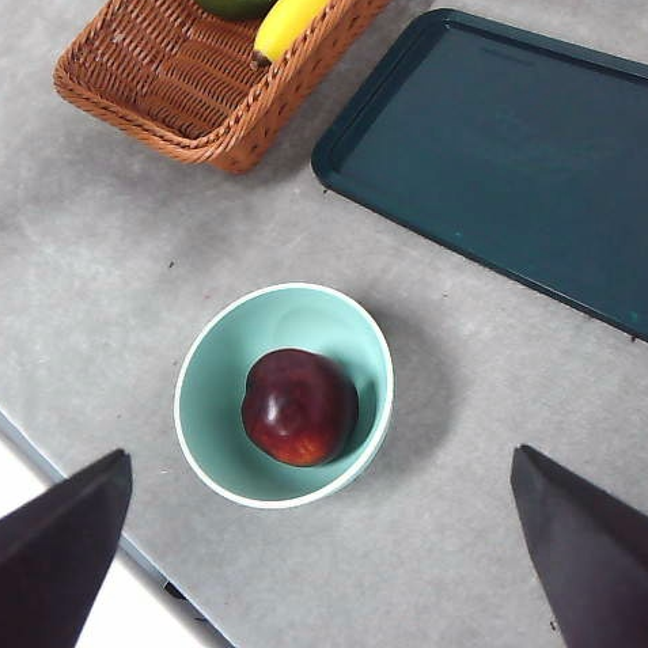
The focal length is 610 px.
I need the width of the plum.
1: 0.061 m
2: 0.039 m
1
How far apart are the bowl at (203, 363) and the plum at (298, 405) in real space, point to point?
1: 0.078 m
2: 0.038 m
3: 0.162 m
1
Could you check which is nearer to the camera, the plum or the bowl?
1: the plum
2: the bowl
1
